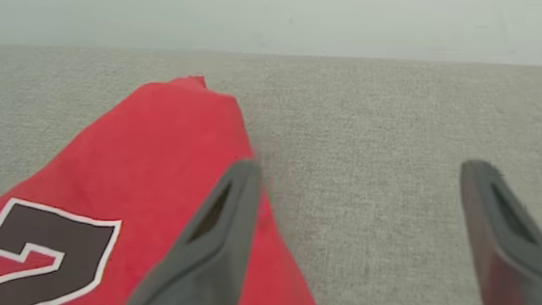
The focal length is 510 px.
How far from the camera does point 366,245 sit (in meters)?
0.227

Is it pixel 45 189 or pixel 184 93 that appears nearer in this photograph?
pixel 45 189

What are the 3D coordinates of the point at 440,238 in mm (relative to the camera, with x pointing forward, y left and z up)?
(227, -78, -40)

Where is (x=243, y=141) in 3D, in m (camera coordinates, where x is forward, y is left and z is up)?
(0.252, 0.013, 0.006)

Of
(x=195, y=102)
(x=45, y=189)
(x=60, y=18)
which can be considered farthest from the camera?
(x=60, y=18)

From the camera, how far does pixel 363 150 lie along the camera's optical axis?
0.937 feet

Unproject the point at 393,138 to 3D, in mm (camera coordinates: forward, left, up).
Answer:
(293, -72, 9)

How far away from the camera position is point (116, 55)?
440 mm

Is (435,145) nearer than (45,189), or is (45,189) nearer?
(45,189)

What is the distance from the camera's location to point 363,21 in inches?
21.70

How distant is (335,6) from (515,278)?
0.510 metres

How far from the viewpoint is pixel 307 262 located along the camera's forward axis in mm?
223

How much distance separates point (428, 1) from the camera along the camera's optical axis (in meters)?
0.522

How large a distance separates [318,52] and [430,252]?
1.312 ft

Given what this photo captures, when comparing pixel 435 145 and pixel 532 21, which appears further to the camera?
pixel 532 21

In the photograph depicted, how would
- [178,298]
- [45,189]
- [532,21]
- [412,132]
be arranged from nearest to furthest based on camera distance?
1. [178,298]
2. [45,189]
3. [412,132]
4. [532,21]

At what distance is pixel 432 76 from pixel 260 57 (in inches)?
5.53

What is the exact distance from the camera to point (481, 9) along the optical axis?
0.513m

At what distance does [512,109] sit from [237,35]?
359 mm

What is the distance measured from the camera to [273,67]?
15.52 inches

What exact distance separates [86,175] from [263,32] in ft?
1.245

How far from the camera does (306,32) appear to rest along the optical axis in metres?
0.576
